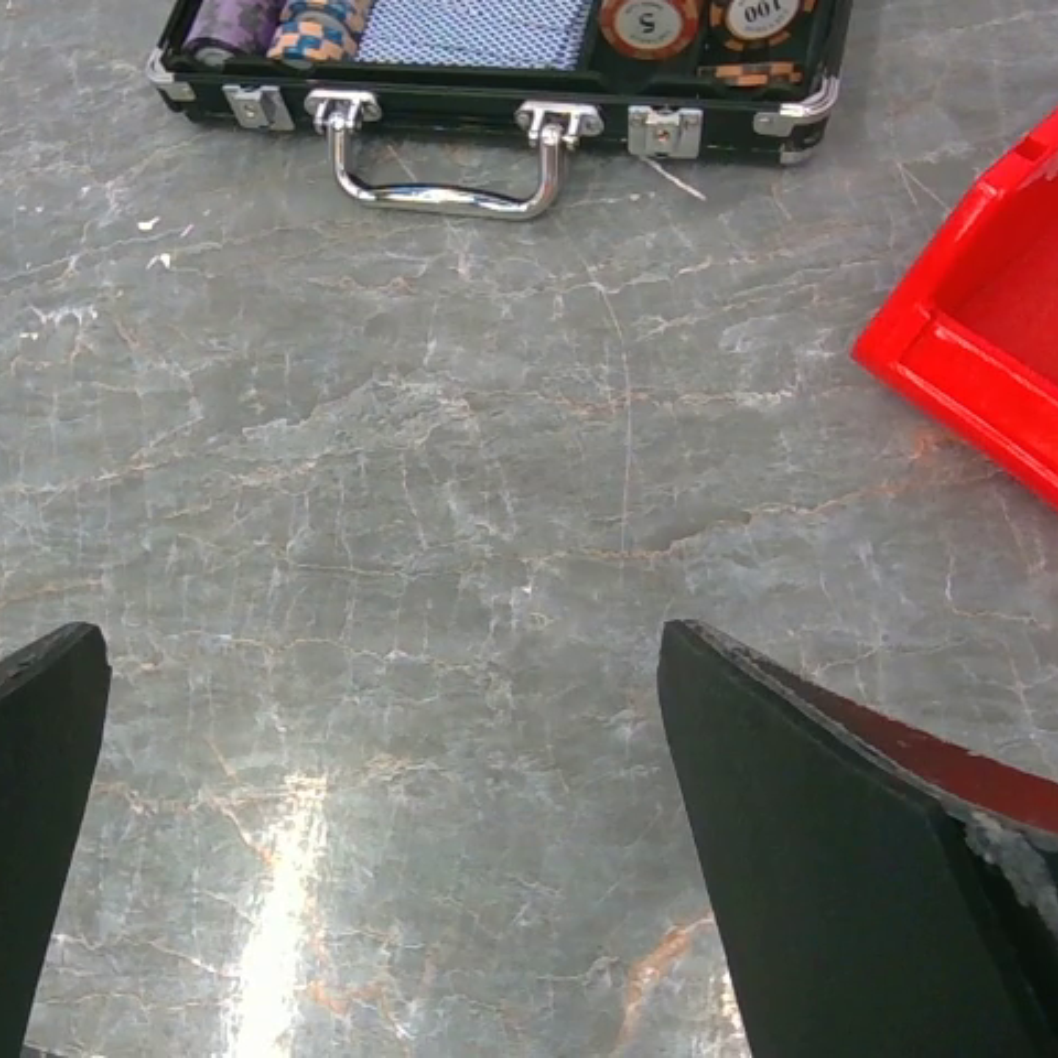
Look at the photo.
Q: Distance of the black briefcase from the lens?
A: Relative to the camera, the black briefcase sits at a depth of 38.9 cm.
